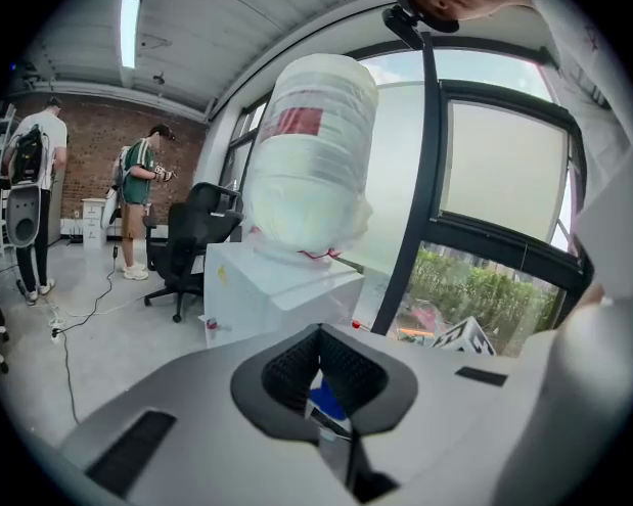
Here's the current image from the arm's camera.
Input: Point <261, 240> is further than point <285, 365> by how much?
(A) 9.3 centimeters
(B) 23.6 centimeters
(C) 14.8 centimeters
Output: (B)
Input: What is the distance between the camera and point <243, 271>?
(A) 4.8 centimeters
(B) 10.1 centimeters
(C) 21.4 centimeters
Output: (C)
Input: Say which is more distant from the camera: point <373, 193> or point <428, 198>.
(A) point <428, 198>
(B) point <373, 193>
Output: (B)
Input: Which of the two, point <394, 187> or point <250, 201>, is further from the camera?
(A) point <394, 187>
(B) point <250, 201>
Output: (A)
